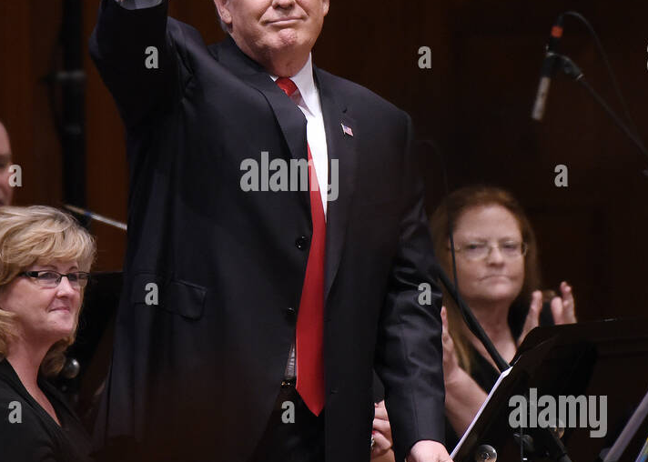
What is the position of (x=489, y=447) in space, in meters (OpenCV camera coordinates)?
(0.33, 0.43, 5.92)

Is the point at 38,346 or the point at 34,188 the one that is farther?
the point at 34,188

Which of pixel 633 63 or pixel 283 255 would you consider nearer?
pixel 283 255

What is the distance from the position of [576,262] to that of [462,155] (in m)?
0.49

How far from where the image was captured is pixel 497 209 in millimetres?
7982

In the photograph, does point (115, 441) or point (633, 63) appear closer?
point (115, 441)

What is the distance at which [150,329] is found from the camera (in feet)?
17.8

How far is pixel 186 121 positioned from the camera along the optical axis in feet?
17.9

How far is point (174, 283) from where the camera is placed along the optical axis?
5.41 metres

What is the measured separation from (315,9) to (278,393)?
2.51 ft

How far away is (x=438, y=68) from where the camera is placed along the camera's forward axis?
30.4ft

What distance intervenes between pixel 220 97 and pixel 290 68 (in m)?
0.23

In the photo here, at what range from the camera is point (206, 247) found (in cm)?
543

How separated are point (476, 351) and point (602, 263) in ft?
6.25

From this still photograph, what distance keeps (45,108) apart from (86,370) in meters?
2.02

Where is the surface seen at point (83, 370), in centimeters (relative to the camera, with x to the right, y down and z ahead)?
(-57, 33, 696)

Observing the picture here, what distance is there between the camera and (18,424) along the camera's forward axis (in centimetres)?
576

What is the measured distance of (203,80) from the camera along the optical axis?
5.48 metres

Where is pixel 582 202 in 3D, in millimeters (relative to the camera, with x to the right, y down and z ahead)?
(815, -90, 9338)

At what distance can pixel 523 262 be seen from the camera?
7960mm

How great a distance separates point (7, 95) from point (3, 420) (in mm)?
3076
